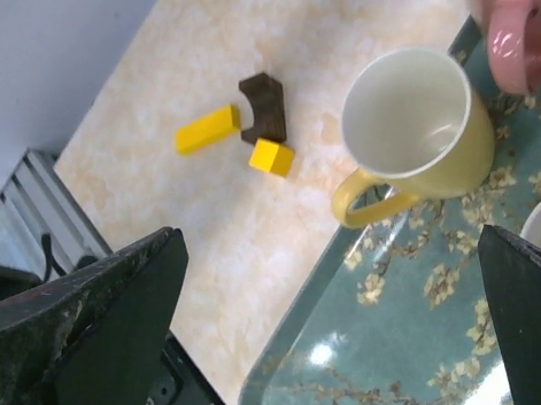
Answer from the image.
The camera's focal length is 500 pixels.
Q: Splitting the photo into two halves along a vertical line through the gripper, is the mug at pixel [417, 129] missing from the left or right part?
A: left
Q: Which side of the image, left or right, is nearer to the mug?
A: right
